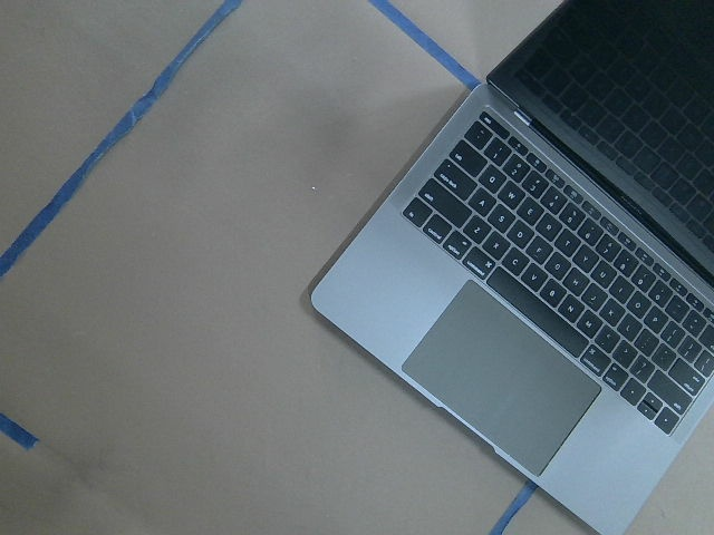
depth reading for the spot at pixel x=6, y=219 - 348mm
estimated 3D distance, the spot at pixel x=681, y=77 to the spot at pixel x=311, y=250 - 310mm
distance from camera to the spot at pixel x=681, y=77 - 394mm
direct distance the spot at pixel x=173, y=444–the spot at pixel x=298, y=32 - 307mm
